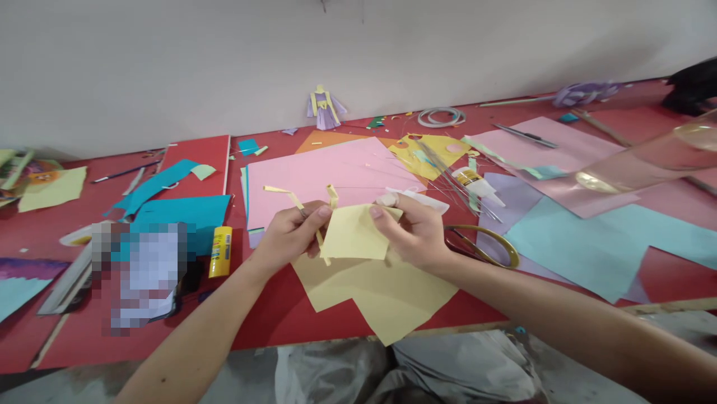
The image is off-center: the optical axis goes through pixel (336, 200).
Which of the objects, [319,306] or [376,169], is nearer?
[319,306]

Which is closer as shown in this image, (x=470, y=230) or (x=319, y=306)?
(x=319, y=306)

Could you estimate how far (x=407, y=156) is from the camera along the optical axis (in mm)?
364

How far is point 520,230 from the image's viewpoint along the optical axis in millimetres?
259

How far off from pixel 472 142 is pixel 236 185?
0.507 m

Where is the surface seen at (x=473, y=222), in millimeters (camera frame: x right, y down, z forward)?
(212, 45, 273)

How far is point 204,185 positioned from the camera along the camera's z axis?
0.369 meters

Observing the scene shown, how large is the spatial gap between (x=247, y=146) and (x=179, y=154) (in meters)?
0.159

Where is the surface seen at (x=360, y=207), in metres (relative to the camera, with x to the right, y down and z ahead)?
(0.025, 0.010, 0.178)

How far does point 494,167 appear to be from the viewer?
1.082 feet

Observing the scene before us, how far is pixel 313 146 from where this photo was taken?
412mm

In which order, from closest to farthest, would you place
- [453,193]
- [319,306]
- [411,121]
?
[319,306], [453,193], [411,121]

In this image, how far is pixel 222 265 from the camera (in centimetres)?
26.2

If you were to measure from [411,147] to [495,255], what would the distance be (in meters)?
0.292

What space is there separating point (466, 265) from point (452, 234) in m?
0.079

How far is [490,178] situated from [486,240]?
0.153 metres

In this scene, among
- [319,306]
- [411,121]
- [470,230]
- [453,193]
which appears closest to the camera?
[319,306]

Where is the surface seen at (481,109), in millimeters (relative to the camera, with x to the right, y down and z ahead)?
(359, -299, 437)

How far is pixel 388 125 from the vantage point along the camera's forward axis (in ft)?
1.428

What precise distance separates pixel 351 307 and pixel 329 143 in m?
0.407

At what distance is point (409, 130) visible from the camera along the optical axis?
41.3cm

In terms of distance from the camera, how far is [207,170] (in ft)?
1.277
